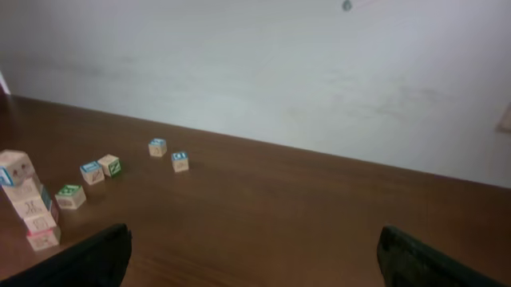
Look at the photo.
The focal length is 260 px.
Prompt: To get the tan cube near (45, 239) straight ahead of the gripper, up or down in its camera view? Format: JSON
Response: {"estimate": "down"}

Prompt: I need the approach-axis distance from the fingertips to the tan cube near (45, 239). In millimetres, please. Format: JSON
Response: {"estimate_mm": 209}

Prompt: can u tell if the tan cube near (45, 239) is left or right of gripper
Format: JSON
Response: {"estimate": "left"}

